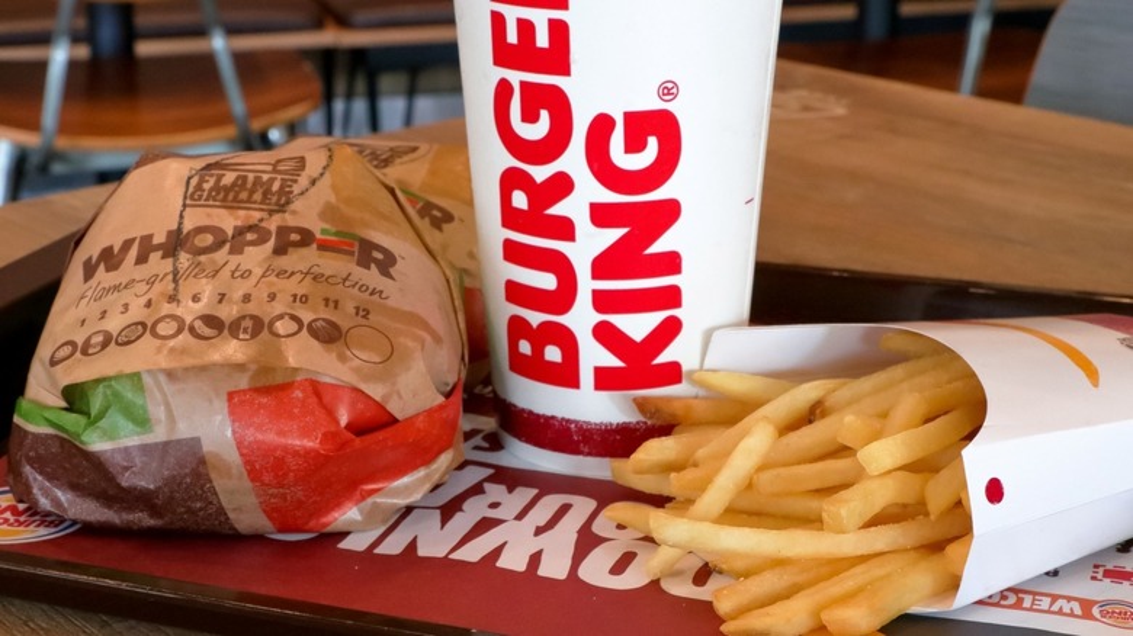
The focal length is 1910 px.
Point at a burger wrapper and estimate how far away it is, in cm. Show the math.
Location: (244, 353)
Opposite edges: (13, 440), (449, 275)
Span in the image = √((449 − 13)² + (440 − 275)²) = 466 px
Actual span ≈ 12.2 cm
Distance from the camera = focal length × actual span ÷ span in the image = 1910 × 12.2 ÷ 466 = 50.0 cm
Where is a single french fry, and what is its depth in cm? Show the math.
Location: (806, 537)
Opposite edges: (655, 537), (969, 529)
Span in the image = √((969 − 655)² + (537 − 529)²) = 314 px
Actual span ≈ 7.6 cm
Distance from the camera = focal length × actual span ÷ span in the image = 1910 × 7.6 ÷ 314 = 46.2 cm
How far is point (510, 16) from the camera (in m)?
0.51
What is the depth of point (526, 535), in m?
0.50
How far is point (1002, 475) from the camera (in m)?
0.46
